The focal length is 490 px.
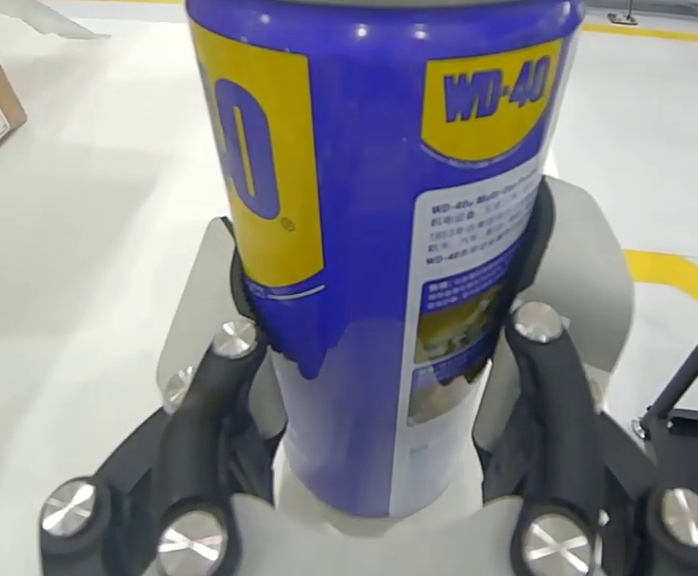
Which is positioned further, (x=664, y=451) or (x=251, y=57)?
(x=664, y=451)

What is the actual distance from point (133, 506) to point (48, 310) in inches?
7.62

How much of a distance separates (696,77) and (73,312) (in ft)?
8.455

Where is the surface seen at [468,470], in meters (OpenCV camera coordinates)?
(0.043, 0.067, 0.183)

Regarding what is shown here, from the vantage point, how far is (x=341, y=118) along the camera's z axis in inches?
2.44

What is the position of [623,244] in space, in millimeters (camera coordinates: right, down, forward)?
(743, -113, 1247)

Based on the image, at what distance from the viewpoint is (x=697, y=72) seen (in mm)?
1934

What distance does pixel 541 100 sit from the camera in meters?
0.067

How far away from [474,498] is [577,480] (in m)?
0.120

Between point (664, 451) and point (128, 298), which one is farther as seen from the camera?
point (664, 451)

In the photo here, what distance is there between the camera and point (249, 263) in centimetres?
9.5

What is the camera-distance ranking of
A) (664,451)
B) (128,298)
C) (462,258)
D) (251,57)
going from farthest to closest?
1. (664,451)
2. (128,298)
3. (462,258)
4. (251,57)

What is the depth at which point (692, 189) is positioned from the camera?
138.7cm

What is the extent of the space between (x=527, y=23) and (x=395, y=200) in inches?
1.21

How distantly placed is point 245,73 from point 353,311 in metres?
0.044

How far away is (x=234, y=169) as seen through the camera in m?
0.079

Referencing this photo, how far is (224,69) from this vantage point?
0.065 metres

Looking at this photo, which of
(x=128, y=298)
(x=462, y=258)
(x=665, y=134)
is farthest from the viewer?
(x=665, y=134)

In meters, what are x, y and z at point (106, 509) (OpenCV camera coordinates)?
(-0.035, 0.031, 0.074)

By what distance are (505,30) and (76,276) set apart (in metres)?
0.248

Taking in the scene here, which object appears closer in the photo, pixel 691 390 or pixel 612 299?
pixel 612 299

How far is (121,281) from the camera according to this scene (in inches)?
9.66

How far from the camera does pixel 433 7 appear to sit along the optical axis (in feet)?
0.177
